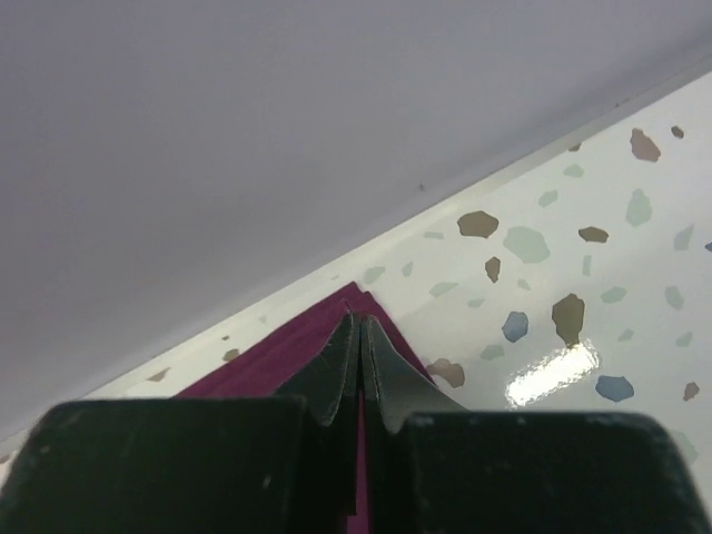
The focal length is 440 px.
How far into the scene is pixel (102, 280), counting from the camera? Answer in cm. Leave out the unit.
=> 19.3
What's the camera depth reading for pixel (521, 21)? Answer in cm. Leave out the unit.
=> 17.1
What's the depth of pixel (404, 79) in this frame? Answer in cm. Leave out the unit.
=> 16.9
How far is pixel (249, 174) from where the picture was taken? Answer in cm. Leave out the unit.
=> 17.7
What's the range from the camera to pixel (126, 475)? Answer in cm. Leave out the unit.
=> 3.0
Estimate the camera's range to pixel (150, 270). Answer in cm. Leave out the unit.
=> 20.1
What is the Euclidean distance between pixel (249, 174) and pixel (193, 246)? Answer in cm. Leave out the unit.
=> 4.8
